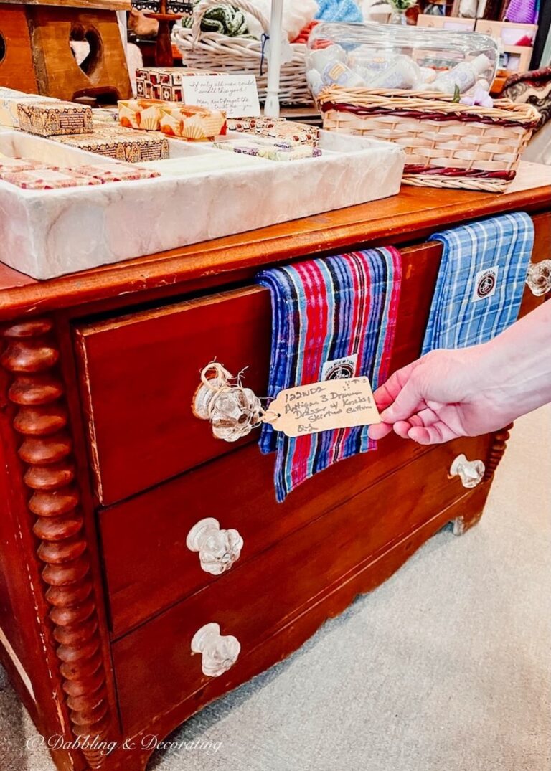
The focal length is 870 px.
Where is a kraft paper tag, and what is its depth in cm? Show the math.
Location: (323, 407)
Opposite edges: (264, 417), (374, 400)
Size in pixels = √((374 - 264)² + (417 - 400)²) = 111 px
Actual size ≈ 12.2 cm
Depth = focal length × actual size / size in pixels = 870 × 12.2 / 111 = 95.6 cm
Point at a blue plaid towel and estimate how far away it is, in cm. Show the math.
Location: (479, 281)
Opposite edges: (427, 352), (519, 212)
Size in pixels = √((519 - 427)² + (352 - 212)²) = 168 px
Actual size ≈ 22.0 cm
Depth = focal length × actual size / size in pixels = 870 × 22.0 / 168 = 113.9 cm
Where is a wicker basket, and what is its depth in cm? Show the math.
Location: (437, 134)
Opposite edges: (318, 103), (521, 153)
Size in pixels = √((521 - 318)² + (153 - 103)²) = 209 px
Actual size ≈ 27.0 cm
Depth = focal length × actual size / size in pixels = 870 × 27.0 / 209 = 112.4 cm
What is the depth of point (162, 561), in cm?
96.7
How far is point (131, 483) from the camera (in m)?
0.883
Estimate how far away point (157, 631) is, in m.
1.012
